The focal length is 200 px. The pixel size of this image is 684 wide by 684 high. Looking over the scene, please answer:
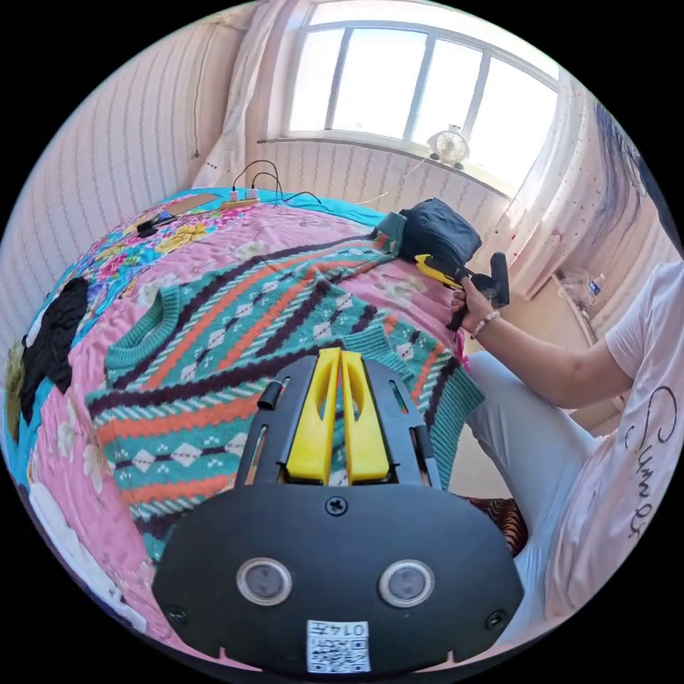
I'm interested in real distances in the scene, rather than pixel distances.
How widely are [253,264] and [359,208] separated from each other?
0.77 m

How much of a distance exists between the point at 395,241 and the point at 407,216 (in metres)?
0.10

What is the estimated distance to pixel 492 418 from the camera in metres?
0.37

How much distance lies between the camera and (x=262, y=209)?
81.9cm

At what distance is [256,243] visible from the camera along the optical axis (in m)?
0.60

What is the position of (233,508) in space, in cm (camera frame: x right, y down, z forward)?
(-3.2, 4.5, 4.2)

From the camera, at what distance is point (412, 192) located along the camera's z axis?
4.241ft

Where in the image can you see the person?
(627, 427)

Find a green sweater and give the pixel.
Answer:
(235, 335)

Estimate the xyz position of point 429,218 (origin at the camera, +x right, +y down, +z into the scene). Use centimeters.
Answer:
(30.2, -46.3, 58.1)

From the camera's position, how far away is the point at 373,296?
51.2cm

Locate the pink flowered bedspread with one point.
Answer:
[78, 399]

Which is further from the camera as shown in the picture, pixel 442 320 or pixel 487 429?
pixel 442 320

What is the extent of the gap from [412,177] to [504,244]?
2.983 ft

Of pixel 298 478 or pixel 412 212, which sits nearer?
pixel 298 478

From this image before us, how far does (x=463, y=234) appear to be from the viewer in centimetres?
63.8

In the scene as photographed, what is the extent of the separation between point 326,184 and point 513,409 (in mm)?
2042

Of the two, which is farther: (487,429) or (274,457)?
(487,429)

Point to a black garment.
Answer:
[53, 335]

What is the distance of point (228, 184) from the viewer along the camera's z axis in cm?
132.2

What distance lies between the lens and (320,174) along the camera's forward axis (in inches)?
54.57
